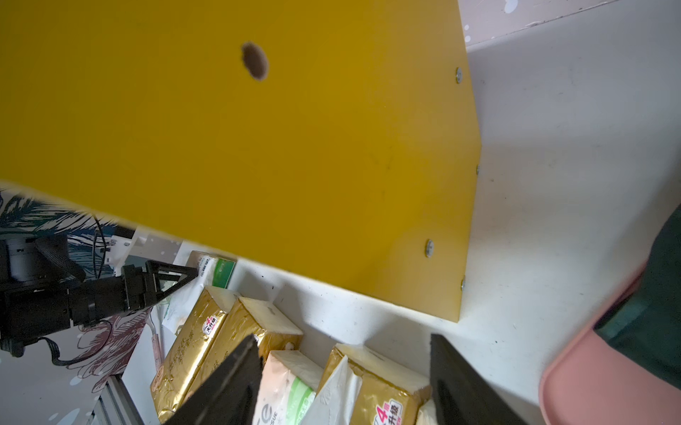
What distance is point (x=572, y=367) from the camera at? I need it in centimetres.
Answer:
19 cm from the camera.
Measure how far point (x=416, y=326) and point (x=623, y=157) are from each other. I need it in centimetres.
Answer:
They're about 24 cm apart.
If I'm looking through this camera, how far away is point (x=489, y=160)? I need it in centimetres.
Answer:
Looks like 28 cm.
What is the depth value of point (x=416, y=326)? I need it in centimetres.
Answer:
Close to 26 cm.
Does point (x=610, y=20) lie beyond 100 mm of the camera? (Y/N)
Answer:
Y
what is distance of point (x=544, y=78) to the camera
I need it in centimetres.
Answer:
Maybe 28 cm.
